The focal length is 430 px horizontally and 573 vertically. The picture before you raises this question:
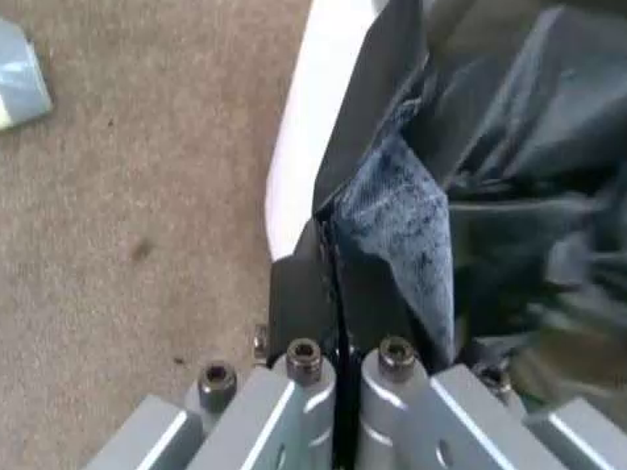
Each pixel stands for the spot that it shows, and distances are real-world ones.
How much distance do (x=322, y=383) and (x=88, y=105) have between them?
39.1cm

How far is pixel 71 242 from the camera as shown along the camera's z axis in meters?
0.360

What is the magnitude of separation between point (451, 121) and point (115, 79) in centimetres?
37.0

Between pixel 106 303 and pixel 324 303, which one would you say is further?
pixel 106 303

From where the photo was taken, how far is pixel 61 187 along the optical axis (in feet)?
1.207

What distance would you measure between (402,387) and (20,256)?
1.216ft

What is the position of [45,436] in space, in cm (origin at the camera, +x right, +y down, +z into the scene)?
(-21.3, 12.0, 32.2)

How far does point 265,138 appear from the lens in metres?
0.444

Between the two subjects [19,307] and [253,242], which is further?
[253,242]

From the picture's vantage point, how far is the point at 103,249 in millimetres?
368

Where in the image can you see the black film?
(523, 178)

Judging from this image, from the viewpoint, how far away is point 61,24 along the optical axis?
402mm

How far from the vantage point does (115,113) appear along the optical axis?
15.73 inches

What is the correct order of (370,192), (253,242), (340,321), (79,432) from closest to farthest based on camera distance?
(340,321) → (370,192) → (79,432) → (253,242)

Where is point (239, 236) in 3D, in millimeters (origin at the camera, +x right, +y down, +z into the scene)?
(-73, 1, 411)

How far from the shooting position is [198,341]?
0.377 m

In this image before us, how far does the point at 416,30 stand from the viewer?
4.74 inches

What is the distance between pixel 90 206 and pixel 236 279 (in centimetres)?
14.1
